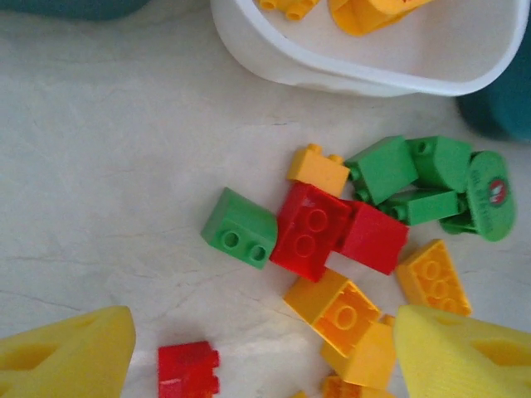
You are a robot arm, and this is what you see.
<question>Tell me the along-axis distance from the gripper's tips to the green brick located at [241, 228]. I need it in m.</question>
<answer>0.072 m</answer>
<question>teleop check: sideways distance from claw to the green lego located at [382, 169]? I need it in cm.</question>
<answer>Right by 7.6 cm</answer>
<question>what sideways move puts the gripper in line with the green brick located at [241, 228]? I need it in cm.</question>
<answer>Left by 1.0 cm</answer>
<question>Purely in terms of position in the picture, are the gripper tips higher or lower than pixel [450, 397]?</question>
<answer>Higher</answer>
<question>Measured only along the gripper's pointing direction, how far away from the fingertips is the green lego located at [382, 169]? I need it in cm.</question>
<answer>12.4 cm</answer>
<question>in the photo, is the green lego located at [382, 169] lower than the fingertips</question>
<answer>No</answer>
